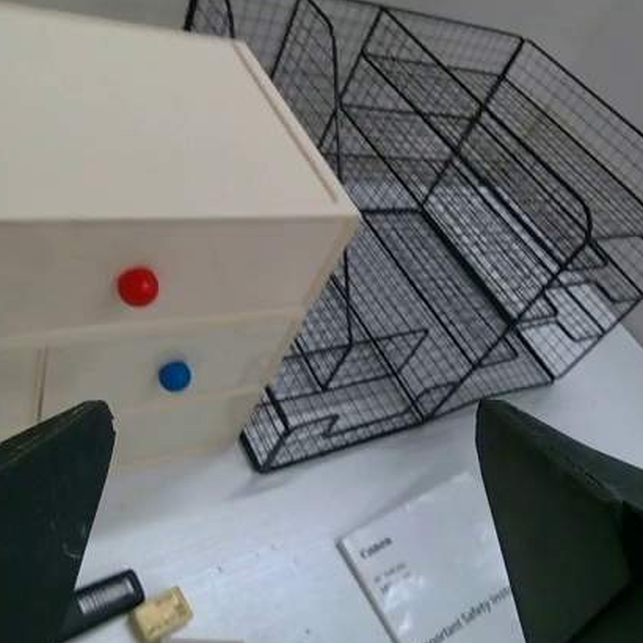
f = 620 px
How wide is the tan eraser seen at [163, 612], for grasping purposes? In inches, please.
0.9 in
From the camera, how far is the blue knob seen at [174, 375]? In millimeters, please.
358 mm
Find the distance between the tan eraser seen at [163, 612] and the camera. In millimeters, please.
380 mm
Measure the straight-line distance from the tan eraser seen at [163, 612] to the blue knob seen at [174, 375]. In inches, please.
5.9 in
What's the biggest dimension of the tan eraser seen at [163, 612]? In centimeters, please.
3.3 cm
